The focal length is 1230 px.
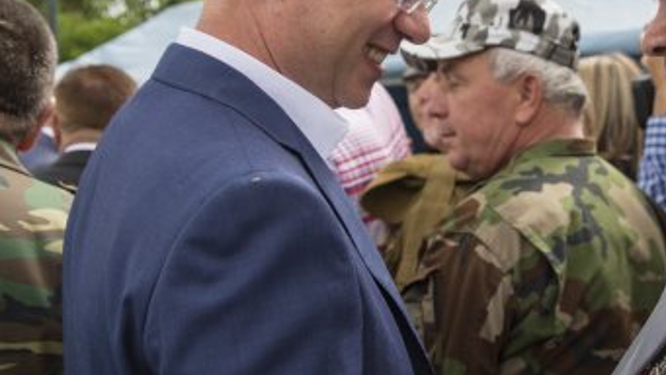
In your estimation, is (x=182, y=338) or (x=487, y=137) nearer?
(x=182, y=338)

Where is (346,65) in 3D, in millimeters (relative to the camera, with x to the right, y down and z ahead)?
(23, -205, 2065)

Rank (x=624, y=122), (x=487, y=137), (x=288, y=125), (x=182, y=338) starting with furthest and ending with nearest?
(x=624, y=122) > (x=487, y=137) > (x=288, y=125) > (x=182, y=338)

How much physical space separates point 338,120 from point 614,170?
1649 mm

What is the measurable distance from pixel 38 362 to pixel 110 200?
83cm

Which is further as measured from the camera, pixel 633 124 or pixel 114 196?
pixel 633 124

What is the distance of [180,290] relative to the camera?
5.35 feet

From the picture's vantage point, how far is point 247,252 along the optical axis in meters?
1.64

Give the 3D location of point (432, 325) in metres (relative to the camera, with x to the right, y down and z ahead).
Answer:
(0.25, 0.34, 3.08)

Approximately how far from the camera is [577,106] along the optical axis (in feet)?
11.8

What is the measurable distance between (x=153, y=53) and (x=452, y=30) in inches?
317

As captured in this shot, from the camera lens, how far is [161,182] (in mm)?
1765

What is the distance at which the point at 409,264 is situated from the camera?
376cm

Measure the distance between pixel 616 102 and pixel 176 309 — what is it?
356 centimetres

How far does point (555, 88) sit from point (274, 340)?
2132 millimetres

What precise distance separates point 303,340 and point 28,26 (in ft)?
4.84

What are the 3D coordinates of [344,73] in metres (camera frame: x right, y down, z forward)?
(0.02, -0.19, 2.07)

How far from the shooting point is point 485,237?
3055 millimetres

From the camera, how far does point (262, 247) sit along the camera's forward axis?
1635 millimetres

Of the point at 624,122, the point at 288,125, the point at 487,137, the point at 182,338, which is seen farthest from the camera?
the point at 624,122

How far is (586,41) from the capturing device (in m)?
8.11

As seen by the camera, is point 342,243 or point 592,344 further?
point 592,344

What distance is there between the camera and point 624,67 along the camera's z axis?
4903mm
